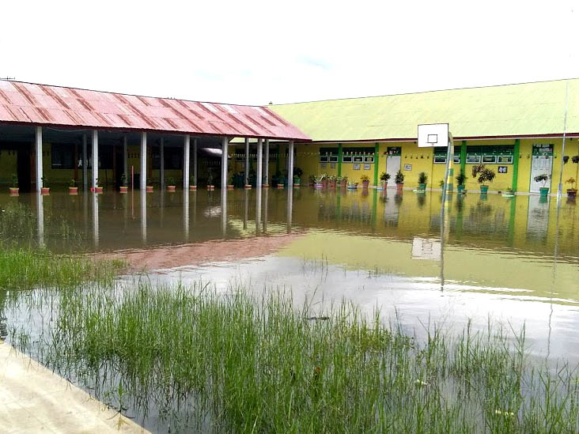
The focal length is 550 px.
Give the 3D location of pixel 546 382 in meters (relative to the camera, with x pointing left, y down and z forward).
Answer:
(-2.17, 1.39, 4.65)

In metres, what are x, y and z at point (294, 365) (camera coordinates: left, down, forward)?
(-0.04, 1.13, 4.18)

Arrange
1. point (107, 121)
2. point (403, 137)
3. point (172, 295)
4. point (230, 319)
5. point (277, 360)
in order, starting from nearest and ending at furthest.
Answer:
point (277, 360) → point (230, 319) → point (172, 295) → point (107, 121) → point (403, 137)

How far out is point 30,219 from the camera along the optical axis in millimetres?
14565

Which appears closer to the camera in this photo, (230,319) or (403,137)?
(230,319)

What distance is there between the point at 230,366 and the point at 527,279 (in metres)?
6.05

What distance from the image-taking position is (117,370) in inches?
182

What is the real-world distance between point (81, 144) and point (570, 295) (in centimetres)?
3068

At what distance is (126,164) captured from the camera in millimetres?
32743

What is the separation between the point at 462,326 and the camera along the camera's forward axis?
6029mm

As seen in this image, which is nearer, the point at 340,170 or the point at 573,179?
the point at 573,179

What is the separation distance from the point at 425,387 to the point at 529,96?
107 ft

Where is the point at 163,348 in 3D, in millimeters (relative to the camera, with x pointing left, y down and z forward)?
(1081, 1125, 4722)

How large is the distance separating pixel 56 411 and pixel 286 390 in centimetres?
155

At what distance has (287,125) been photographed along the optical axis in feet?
119

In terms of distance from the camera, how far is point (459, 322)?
619 cm

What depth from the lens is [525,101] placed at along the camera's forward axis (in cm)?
3248

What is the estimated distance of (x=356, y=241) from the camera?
12415mm

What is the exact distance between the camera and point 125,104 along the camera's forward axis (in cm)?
2918

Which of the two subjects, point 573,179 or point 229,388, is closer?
point 229,388

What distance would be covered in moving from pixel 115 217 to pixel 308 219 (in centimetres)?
567

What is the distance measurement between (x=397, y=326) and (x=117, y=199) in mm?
18452

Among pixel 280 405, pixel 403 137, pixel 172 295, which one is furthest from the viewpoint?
pixel 403 137
